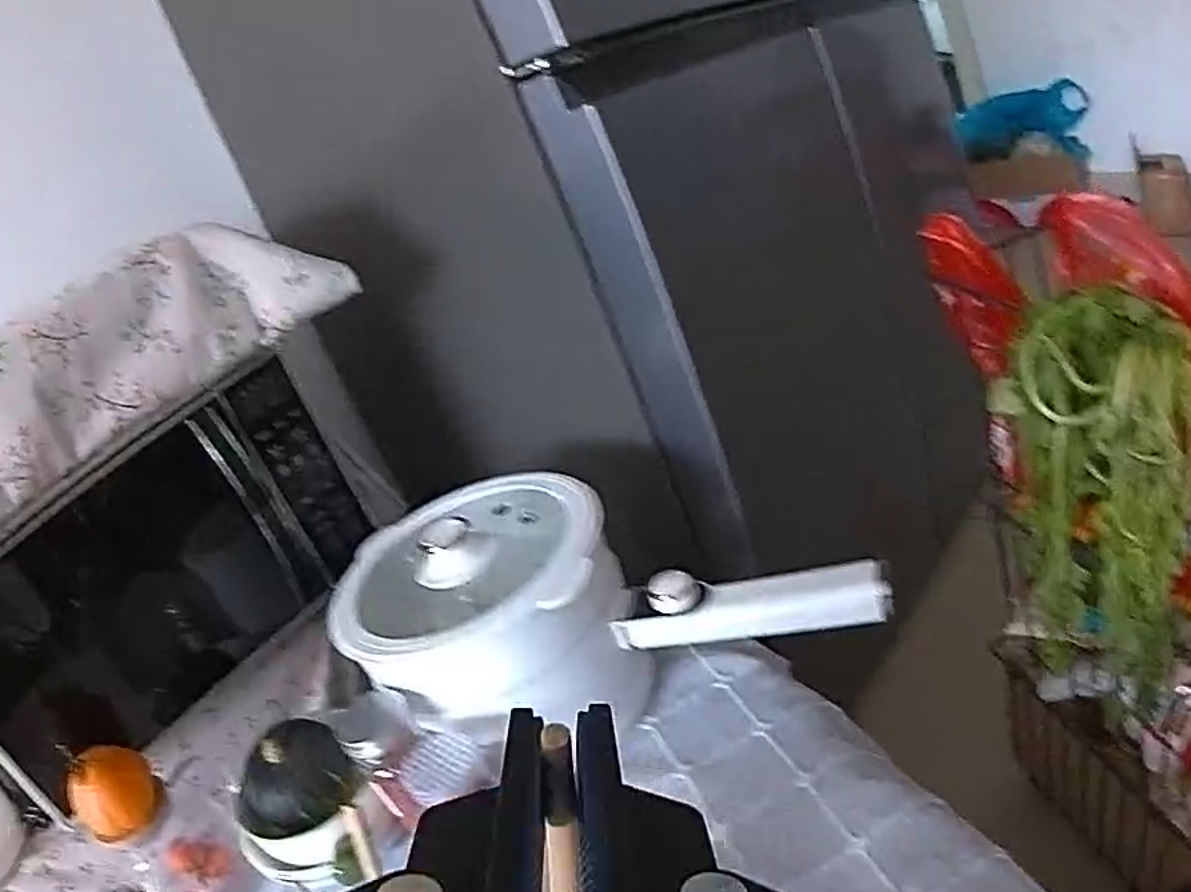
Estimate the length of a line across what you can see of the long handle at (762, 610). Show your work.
Physical span ≈ 21.0 cm
Edges: (615, 636), (890, 588)
Apparent span = √((890 - 615)² + (636 - 588)²) = 279 px
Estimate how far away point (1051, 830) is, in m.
0.707
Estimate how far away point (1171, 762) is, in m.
0.471
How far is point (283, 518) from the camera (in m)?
0.769
